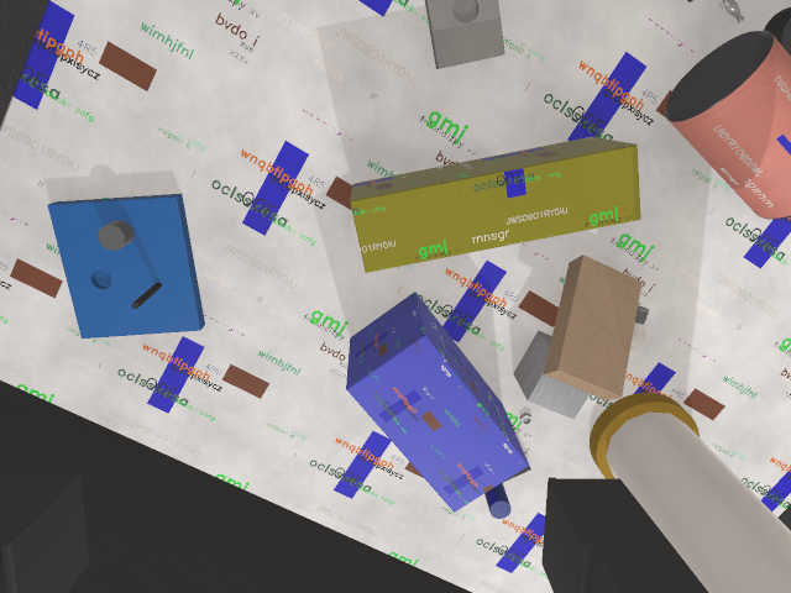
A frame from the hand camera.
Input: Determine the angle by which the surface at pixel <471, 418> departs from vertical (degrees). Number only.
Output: 90
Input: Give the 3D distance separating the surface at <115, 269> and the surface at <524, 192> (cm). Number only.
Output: 30.2
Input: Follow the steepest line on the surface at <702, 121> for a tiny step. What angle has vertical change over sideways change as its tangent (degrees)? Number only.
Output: 57
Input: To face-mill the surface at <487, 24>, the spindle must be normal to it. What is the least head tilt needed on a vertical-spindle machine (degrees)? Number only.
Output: 0
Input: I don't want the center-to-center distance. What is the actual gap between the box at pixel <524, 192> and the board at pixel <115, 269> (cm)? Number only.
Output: 12.7
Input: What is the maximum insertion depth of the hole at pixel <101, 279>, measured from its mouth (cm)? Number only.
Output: 0.6
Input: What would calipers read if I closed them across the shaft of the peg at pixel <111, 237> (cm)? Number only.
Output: 1.8
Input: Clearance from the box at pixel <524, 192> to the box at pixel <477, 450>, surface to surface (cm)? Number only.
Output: 4.5
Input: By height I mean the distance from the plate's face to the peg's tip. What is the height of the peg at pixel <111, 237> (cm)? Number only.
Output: 1.7
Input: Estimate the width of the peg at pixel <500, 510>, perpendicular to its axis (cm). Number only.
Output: 1.7
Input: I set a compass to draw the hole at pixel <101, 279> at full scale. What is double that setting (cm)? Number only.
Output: 1.5
